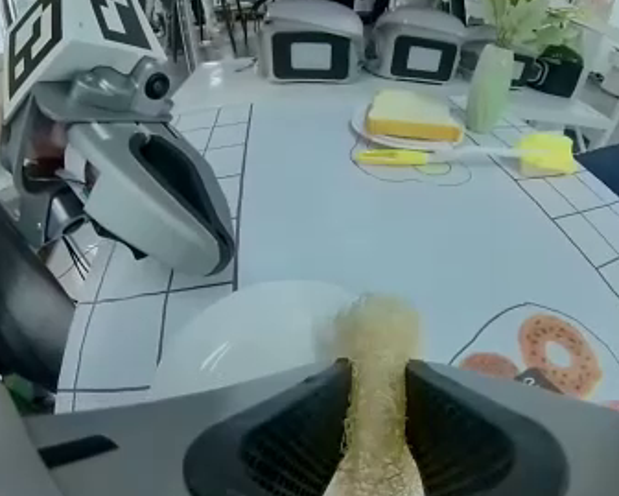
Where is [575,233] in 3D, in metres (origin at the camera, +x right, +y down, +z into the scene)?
(0.262, -0.010, 0.197)

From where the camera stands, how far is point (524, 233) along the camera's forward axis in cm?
20.7

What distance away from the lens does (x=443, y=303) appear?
177 mm

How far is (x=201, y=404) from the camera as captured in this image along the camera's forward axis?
71 mm

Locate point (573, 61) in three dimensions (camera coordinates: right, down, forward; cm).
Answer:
(121.1, -90.0, 76.5)

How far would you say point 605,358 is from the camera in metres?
0.122

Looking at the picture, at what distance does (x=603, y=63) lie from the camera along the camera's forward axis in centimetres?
191.6

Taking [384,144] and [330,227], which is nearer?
[330,227]

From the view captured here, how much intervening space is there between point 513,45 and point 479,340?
354 millimetres

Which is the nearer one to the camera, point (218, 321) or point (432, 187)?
point (218, 321)

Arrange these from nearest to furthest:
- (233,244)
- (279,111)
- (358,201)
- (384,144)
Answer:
(233,244)
(358,201)
(384,144)
(279,111)

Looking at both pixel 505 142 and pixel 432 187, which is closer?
pixel 432 187

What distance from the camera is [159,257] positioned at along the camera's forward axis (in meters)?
0.147

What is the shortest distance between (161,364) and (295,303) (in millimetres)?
90

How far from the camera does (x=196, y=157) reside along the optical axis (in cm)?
19.2

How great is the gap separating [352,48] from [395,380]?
35.34 inches

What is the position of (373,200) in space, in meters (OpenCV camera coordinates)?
(0.059, -0.045, 0.253)

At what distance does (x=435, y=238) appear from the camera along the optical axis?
21.5cm

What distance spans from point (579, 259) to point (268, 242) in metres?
0.280

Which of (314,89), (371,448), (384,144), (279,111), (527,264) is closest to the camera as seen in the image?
(371,448)

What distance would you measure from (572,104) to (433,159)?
1434 mm

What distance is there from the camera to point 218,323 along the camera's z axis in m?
0.177

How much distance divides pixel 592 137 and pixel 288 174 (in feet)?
5.747
